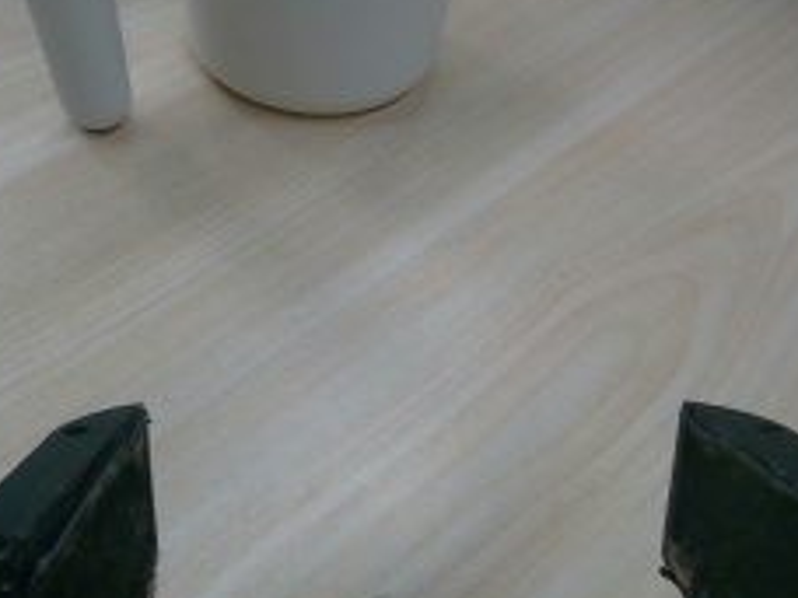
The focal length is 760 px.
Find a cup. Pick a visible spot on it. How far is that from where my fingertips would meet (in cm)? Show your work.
Where the fingertips would meet: at (418, 446), depth ~ 11.4 cm
Cup: at (320, 43), depth ~ 18.4 cm
Ahead = object depth - fingertip depth = 18.4 - 11.4 = 7.0 cm
Right of the fingertips ~ -1.8 cm
Down from the fingertips ~ -9.3 cm
Distance = sqrt(ahead**2 + right**2 + down**2) = sqrt(7.0**2 + (-1.8)**2 + (-9.3)**2) = 11.8 cm
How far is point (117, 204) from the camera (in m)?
0.180
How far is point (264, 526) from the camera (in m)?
0.139
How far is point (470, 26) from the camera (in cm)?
23.3
